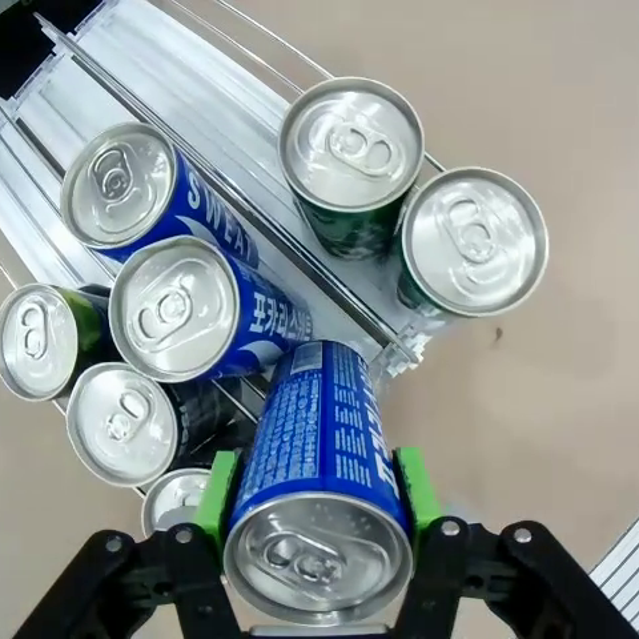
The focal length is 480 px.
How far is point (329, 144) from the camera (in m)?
0.161
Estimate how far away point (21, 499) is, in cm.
31.6
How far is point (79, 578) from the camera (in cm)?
8.4
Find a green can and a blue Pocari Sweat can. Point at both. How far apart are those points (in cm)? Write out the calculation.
Green can: pixel (352, 139), depth: about 16.1 cm
Blue Pocari Sweat can: pixel (133, 193), depth: about 16.6 cm
Difference in the image plane: about 8.3 cm
Depth difference = 16.6 - 16.1 = 0.5 cm
Straight-line distance = sqrt(difference in the image plane^2 + depth difference^2) = sqrt(8.3^2 + 0.5^2) = 8.3 cm
